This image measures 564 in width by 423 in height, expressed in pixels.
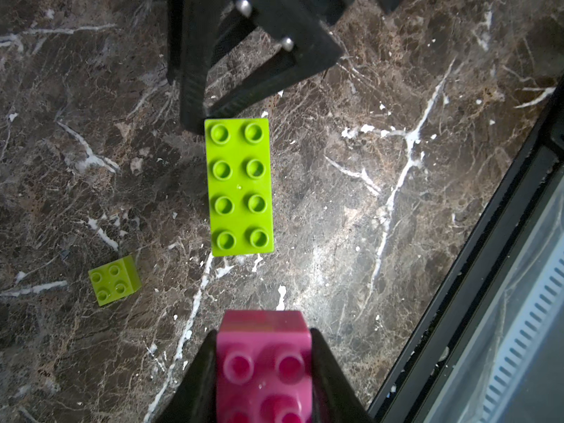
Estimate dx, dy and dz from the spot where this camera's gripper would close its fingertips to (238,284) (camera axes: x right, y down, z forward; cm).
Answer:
(-3.6, 2.1, 14.3)

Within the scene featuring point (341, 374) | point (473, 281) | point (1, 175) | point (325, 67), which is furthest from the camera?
point (473, 281)

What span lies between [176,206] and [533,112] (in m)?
0.418

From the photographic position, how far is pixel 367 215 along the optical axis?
26.6 cm

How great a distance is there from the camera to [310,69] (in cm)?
10.6

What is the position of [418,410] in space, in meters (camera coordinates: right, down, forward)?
(0.144, 0.198, 0.275)

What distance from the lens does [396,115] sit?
273 mm

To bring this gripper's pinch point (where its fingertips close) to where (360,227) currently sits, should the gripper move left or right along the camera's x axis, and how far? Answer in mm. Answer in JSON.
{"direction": "right", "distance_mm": 91}

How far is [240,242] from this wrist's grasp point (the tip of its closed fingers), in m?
0.042

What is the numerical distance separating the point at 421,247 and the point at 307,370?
24.6cm

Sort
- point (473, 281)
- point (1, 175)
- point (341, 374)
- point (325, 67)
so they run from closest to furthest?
point (341, 374) → point (325, 67) → point (1, 175) → point (473, 281)

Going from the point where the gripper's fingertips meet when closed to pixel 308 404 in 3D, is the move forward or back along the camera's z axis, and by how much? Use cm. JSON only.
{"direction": "back", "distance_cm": 3.2}

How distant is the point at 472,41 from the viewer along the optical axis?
0.956 feet

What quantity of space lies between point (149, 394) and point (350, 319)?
21.2cm

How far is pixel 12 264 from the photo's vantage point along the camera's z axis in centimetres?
19.9

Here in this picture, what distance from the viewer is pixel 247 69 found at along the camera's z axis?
242 mm

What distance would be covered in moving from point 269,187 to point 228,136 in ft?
0.100

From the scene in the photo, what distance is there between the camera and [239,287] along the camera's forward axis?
0.239 meters

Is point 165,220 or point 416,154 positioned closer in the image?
point 165,220

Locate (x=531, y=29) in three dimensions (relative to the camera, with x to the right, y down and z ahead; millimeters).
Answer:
(292, -202, 307)

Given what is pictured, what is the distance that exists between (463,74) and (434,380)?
320mm

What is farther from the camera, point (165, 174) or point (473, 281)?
point (473, 281)

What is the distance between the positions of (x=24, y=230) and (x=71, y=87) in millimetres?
135

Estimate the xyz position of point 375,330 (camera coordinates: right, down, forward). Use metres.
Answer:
(0.098, 0.118, 0.267)

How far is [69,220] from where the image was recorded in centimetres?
20.8

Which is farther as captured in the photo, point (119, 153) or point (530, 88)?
point (530, 88)

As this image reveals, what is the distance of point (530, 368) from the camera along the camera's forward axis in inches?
11.70
